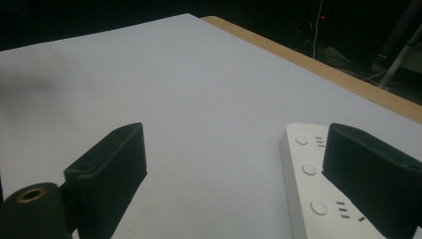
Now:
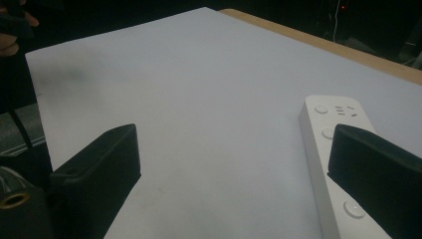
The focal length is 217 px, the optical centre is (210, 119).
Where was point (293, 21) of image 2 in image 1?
[275, 27]
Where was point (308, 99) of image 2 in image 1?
[289, 127]
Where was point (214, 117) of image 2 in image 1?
[192, 141]
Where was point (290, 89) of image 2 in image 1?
[271, 111]
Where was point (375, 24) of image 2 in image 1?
[352, 36]
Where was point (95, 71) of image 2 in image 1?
[64, 81]
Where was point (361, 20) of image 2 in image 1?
[339, 31]
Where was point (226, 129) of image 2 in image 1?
[204, 157]
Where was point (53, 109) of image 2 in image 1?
[11, 127]
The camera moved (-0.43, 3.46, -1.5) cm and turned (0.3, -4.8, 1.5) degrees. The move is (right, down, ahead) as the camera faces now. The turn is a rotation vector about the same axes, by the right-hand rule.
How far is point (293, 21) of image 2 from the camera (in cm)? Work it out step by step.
Same point in image 1: (275, 27)
Lens distortion: small
With the camera's turn undone = (275, 27) rotated by (-0.3, 4.8, -1.5) degrees = (293, 24)
Parallax in y = 24 - 21 = 3 px, too small to triangulate
Depth by eye ~ 180.8 cm
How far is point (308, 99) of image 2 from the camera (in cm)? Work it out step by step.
Same point in image 1: (289, 127)
Lens distortion: small
With the camera's turn undone = (289, 127) rotated by (-0.3, 4.8, -1.5) degrees = (311, 126)
Parallax in y = 126 - 99 = 27 px
Pixels from centre = 126 - 119 = 7 px
Depth = (focal length * move down - pixels from centre * move ahead) / parallax = (217 * 3.46 - 7 * (-1.5)) / 27 = (750.82 - (-10.5)) / 27 = 761.32 / 27 = 28.2 cm
